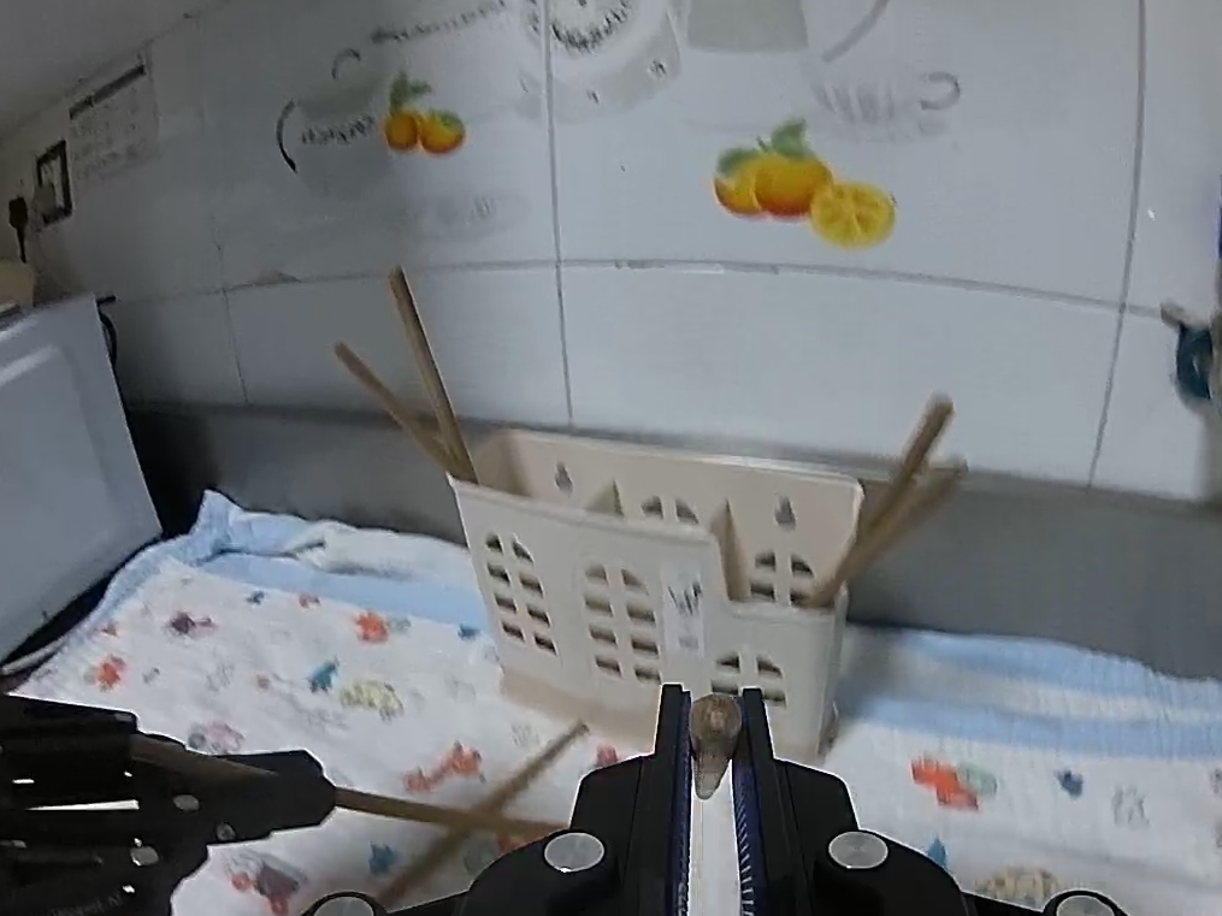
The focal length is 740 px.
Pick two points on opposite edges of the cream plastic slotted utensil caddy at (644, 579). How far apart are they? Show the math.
Actual size ~ 14.9 cm
Endpoints: (625, 731), (661, 450)
Apparent size = sqrt((661 - 625)**2 + (731 - 450)**2) = 283 px
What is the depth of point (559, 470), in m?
0.40
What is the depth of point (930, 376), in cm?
40.2
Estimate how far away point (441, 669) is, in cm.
44.1
